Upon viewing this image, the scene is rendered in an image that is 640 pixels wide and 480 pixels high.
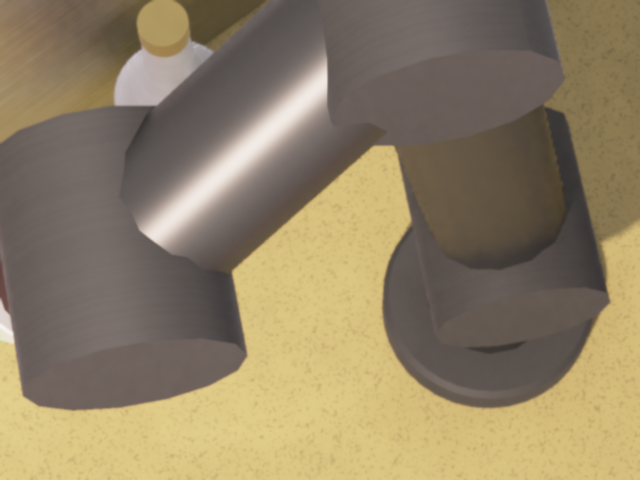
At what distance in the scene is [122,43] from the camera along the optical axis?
64.54 inches

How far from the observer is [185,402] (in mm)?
1662

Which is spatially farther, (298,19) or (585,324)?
(585,324)

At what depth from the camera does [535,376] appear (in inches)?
64.19

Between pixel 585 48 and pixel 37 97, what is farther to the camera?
pixel 585 48

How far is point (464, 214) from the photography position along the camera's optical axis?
1351 mm

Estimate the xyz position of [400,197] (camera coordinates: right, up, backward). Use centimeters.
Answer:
(5.6, 3.0, -170.8)

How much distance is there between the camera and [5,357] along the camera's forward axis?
167.3 cm

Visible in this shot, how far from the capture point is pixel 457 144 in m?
1.23

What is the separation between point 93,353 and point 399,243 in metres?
0.56

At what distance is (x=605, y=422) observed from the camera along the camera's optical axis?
65.21 inches

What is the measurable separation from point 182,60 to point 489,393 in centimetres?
33.7

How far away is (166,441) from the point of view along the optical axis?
1654 mm

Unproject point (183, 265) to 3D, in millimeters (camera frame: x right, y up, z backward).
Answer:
(-64, -12, -1150)

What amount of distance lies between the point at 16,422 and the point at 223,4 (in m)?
0.32

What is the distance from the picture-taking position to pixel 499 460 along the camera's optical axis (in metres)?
1.65

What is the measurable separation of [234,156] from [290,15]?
2.76 inches

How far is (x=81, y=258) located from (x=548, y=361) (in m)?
0.56

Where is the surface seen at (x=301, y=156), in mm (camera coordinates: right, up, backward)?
(-9, 39, -1131)

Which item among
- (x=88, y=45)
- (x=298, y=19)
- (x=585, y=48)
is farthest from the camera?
(x=585, y=48)

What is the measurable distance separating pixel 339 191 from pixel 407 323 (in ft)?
0.40

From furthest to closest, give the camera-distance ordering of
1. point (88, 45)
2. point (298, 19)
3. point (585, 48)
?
point (585, 48)
point (88, 45)
point (298, 19)
